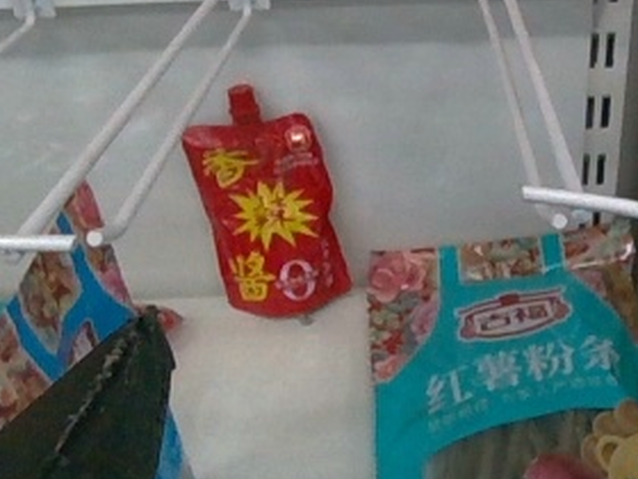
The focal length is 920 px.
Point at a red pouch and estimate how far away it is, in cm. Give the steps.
Pixel: (263, 181)
Opposite edges: (211, 217), (329, 182)
Apparent size = sqrt((329 - 211)**2 + (217 - 182)**2) = 123 px
Actual size ~ 8.8 cm
Distance from the camera = focal length * actual size / apparent size = 920 * 8.8 / 123 = 65.8 cm
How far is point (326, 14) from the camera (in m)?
0.595
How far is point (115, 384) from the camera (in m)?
0.084
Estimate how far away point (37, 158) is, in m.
0.636
